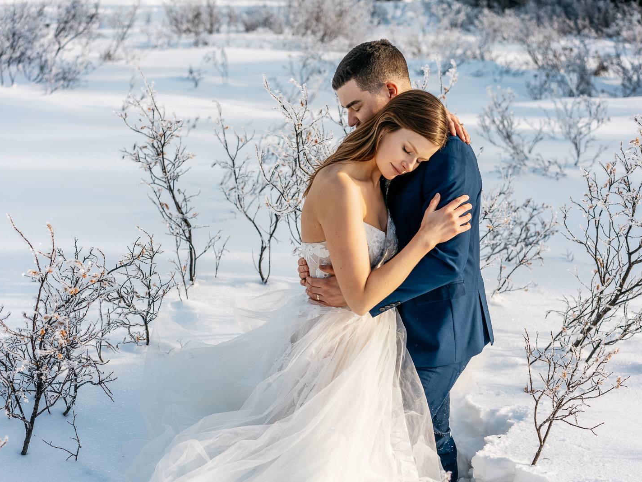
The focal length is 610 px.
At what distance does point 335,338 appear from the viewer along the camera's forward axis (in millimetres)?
2461

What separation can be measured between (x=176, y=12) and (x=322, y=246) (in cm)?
1233

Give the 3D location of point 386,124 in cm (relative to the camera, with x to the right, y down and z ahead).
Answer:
(25, -43, 227)

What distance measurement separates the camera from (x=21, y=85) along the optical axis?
26.4ft

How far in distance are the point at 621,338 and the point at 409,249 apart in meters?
1.56

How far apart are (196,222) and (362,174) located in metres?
2.90

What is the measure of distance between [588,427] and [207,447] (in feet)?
5.55

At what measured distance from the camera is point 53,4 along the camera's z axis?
10.5m

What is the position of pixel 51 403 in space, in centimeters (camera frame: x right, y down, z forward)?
(-118, 71, 267)

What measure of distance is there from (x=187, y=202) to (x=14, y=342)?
2.69 metres

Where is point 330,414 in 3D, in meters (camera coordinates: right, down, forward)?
(0.04, 0.65, 2.28)

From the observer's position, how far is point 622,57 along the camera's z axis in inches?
447

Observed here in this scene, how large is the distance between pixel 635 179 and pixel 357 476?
4.99 m

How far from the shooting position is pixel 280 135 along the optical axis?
4.03 metres

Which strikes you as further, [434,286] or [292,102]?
[292,102]

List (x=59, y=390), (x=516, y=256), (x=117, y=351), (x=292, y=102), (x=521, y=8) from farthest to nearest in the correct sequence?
(x=521, y=8) → (x=292, y=102) → (x=516, y=256) → (x=117, y=351) → (x=59, y=390)

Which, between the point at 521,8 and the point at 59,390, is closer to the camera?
the point at 59,390

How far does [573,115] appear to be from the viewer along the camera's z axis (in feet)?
25.0

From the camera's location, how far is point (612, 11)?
14555 millimetres

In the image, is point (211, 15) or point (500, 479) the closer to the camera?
point (500, 479)

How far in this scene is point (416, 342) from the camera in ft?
8.06

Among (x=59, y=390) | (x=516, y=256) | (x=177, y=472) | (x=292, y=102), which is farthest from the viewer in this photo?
(x=292, y=102)

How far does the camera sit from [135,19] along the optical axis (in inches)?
581
